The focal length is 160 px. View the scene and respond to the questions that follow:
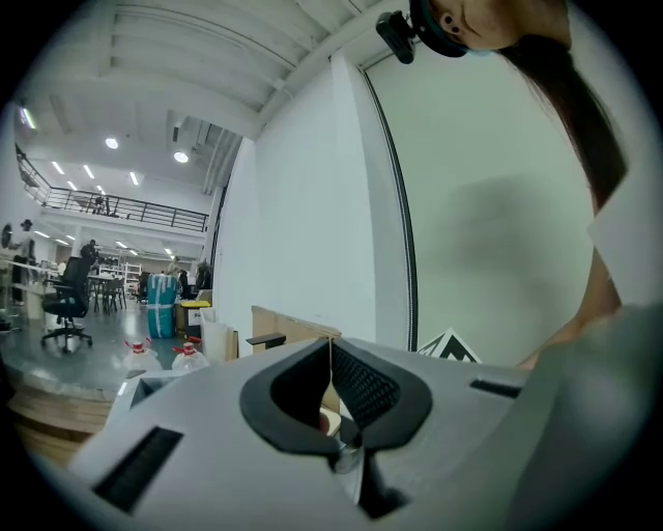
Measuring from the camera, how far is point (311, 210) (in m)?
0.546

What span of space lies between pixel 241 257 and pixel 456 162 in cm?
133.4

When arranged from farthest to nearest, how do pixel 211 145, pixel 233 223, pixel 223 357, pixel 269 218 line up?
pixel 211 145 > pixel 233 223 > pixel 223 357 > pixel 269 218

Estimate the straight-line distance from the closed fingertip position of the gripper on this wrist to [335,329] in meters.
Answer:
0.282

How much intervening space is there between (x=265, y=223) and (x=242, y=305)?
58.4 centimetres

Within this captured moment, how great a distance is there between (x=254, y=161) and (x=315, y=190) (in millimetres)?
1273

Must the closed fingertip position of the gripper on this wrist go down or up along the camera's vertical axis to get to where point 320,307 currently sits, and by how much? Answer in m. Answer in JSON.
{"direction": "down", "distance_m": 0.077}

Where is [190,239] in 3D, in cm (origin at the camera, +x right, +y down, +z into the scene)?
(-535.0, -91.1, 476.2)

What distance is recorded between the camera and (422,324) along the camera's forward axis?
1.421ft

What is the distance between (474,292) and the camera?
13.52 inches

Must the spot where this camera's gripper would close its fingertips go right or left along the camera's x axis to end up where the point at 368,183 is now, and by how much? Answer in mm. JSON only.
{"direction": "right", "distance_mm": 86}

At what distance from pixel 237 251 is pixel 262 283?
639mm

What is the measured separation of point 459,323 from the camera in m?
0.360

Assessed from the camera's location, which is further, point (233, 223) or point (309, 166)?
point (233, 223)

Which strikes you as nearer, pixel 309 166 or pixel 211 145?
pixel 309 166

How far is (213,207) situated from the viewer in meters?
5.022

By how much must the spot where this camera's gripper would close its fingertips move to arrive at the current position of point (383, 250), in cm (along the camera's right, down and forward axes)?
(12.2, -8.3, 25.5)

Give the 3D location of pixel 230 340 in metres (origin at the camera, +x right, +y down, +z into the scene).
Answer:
(-0.783, 0.614, 1.034)

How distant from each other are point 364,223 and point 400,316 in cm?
28.2

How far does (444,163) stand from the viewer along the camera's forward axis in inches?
16.46

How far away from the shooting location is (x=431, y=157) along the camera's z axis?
449 millimetres

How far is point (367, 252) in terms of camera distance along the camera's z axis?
0.335 metres

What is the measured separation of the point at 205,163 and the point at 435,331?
23.579 ft

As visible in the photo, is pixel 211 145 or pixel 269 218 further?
pixel 211 145

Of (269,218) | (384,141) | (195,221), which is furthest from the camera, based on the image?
(195,221)

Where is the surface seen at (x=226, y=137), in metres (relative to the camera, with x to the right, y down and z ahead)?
(-3.094, -3.750, 3.390)

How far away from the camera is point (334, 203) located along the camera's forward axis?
46.7 centimetres
